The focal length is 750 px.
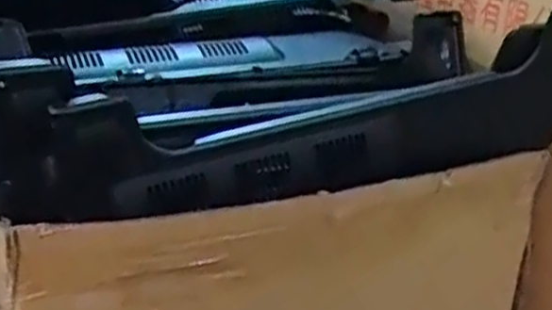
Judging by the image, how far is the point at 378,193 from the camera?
636 millimetres

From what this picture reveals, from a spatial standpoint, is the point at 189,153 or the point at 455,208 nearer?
the point at 189,153

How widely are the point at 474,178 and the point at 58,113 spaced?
1.232ft

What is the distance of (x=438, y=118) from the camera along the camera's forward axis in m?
0.642

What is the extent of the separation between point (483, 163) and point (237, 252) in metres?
0.248

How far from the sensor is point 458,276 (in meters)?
0.723

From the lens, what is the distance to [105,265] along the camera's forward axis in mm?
558

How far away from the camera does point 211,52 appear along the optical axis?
2.357 feet

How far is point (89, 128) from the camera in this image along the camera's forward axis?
52.3 centimetres

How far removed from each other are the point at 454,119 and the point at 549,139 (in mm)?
128

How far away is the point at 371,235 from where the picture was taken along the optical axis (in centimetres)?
64.7

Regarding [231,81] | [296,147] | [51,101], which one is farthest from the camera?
[231,81]

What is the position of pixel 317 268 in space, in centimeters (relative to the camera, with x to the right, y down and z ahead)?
(3.5, 9.6, 63.4)

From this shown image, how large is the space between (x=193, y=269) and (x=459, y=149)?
25.7 centimetres

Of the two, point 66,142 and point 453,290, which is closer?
point 66,142

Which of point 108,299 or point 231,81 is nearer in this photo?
point 108,299

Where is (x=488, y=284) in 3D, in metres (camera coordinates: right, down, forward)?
(0.213, 0.130, 0.753)

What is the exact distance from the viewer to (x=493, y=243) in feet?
2.406

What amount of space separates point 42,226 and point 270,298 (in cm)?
19.7

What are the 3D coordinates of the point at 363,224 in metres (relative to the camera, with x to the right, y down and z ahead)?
(0.075, 0.059, 0.637)

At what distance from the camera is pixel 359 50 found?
748mm

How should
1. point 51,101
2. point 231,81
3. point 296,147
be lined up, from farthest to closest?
1. point 231,81
2. point 296,147
3. point 51,101

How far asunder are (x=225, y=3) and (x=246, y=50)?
0.374ft
